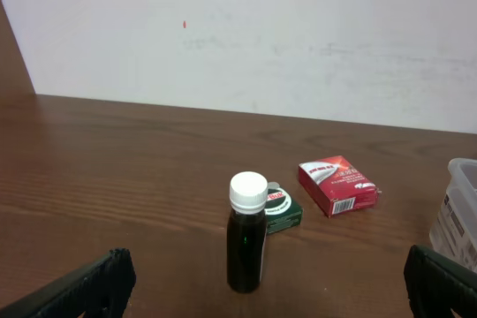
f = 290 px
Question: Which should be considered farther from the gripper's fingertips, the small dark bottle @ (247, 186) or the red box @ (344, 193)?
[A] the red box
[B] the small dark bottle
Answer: [A]

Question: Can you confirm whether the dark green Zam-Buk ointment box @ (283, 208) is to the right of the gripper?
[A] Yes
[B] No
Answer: [A]

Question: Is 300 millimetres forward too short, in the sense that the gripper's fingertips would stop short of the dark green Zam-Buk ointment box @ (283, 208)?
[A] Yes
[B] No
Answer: [B]

